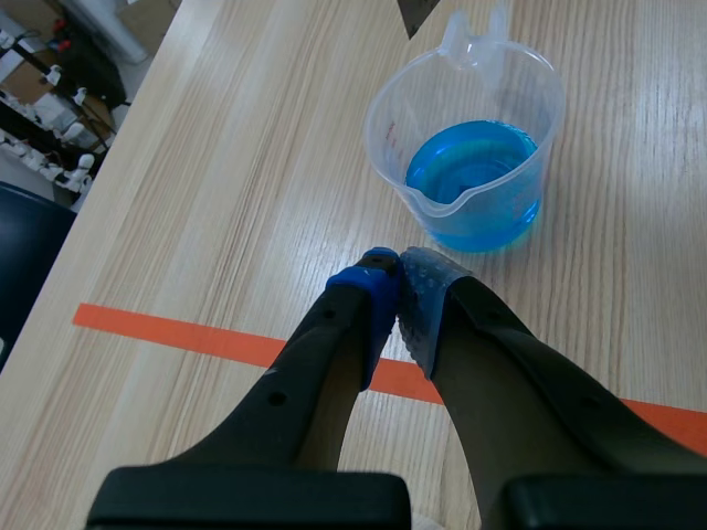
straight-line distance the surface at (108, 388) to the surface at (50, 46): 2.160 m
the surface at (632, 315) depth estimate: 0.221 m
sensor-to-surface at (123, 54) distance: 1.967 m
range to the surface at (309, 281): 0.301 m
